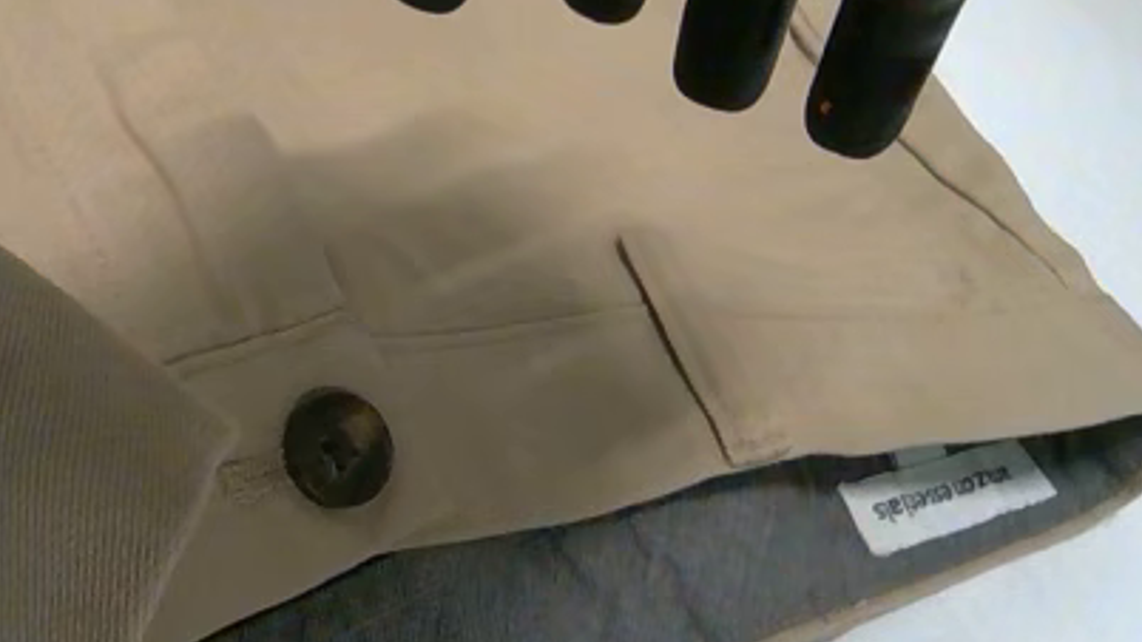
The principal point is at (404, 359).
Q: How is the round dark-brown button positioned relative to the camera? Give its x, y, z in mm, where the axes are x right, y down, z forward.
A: (-11, 13, 183)
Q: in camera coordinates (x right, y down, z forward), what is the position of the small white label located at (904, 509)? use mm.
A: (109, 33, 244)
